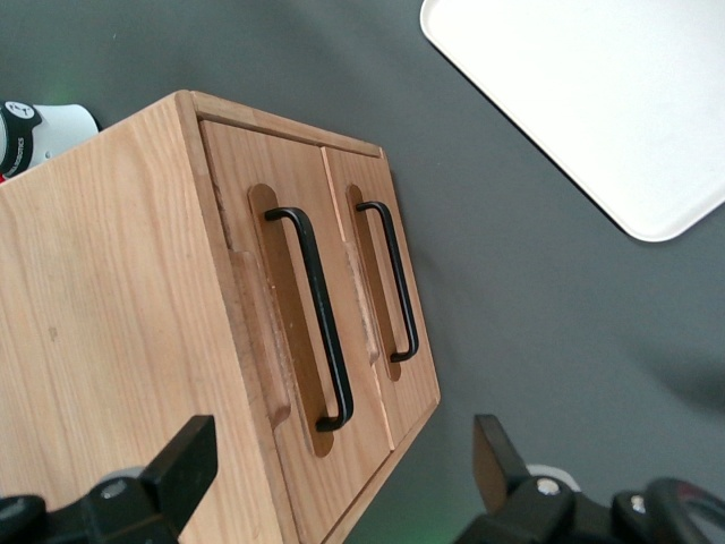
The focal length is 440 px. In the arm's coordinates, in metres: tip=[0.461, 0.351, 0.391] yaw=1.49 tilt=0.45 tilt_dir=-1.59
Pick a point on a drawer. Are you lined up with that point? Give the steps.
Drawer: at (263, 172)
Where the gripper would land: (510, 266)
Error right in the picture ≈ -0.146 m
Error up in the picture ≈ 0.102 m
Picture right, in the arm's axes = (cos(yaw), sin(yaw)) = (cos(1.49), sin(1.49)) = (0.081, 0.997)
Picture up, in the arm's axes = (-sin(yaw), cos(yaw)) = (-0.997, 0.081)
Move = error right * picture right + error up * picture up = -0.146 * (0.081, 0.997) + 0.102 * (-0.997, 0.081) = (-0.114, -0.137) m
Target = tip + move = (0.461, 0.351) + (-0.114, -0.137) = (0.347, 0.214) m
Distance to move = sqrt((-0.114)^2 + (-0.137)^2) = 0.178 m
Lined up (within 0.02 m)? 0.178 >= 0.02, so no
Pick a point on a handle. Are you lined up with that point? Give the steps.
Handle: at (306, 235)
Where the gripper would land: (510, 266)
Error right in the picture ≈ -0.101 m
Error up in the picture ≈ 0.056 m
Picture right, in the arm's axes = (cos(yaw), sin(yaw)) = (cos(1.49), sin(1.49)) = (0.081, 0.997)
Picture up, in the arm's axes = (-sin(yaw), cos(yaw)) = (-0.997, 0.081)
Move = error right * picture right + error up * picture up = -0.101 * (0.081, 0.997) + 0.056 * (-0.997, 0.081) = (-0.064, -0.096) m
Target = tip + move = (0.461, 0.351) + (-0.064, -0.096) = (0.397, 0.255) m
Distance to move = sqrt((-0.064)^2 + (-0.096)^2) = 0.115 m
Lined up (within 0.02 m)? 0.115 >= 0.02, so no
